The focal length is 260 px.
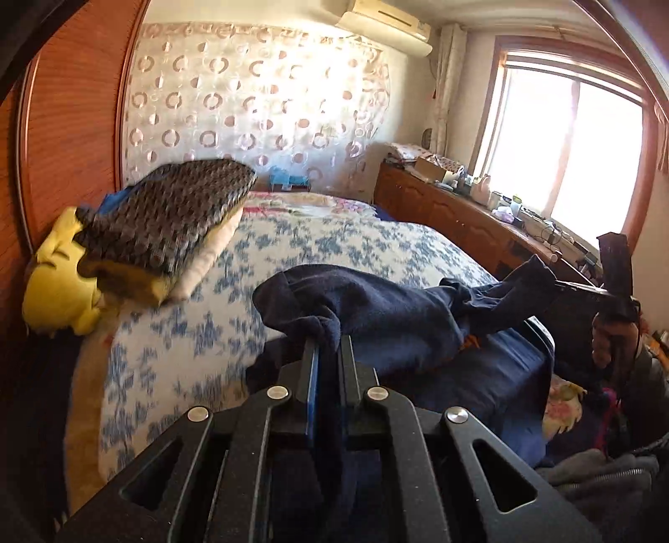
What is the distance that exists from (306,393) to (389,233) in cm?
50.3

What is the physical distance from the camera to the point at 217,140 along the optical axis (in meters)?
1.627

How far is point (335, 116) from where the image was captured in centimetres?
179.1

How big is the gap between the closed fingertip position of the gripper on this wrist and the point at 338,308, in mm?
26

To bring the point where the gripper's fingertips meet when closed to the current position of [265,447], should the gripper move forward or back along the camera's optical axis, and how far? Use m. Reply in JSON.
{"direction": "back", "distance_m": 0.076}

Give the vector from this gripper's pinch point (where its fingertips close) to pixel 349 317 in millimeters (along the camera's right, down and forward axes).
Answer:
(12, -15, 18)

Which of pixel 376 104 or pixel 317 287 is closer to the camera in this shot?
pixel 317 287

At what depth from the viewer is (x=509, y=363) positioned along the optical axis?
242mm

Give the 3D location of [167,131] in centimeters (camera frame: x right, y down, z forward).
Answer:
(-121.9, -114.8, 141.8)

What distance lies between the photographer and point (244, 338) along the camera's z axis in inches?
9.53

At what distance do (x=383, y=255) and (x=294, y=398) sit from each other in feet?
1.303

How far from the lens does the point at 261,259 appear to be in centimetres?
36.1

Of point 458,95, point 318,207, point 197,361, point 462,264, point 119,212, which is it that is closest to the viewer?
point 197,361

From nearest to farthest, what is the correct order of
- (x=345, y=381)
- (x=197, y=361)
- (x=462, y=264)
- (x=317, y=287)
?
(x=345, y=381) → (x=317, y=287) → (x=197, y=361) → (x=462, y=264)

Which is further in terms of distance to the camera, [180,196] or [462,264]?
[462,264]

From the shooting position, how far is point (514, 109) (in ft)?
4.158

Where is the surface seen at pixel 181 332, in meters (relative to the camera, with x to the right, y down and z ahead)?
(-0.148, 0.050, 0.226)

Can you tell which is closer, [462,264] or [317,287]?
[317,287]

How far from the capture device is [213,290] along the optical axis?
286mm

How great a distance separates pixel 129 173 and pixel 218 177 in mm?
1948

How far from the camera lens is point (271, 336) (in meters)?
0.252

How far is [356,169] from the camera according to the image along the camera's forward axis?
6.940ft

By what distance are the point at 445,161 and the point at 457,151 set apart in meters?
0.195

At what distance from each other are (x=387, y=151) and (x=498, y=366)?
229.4 cm

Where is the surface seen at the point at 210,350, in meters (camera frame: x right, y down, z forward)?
(-0.111, 0.063, 0.219)

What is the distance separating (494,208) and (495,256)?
17.91 inches

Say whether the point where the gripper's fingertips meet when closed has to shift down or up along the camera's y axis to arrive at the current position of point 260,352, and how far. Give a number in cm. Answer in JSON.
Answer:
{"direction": "down", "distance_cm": 3.1}
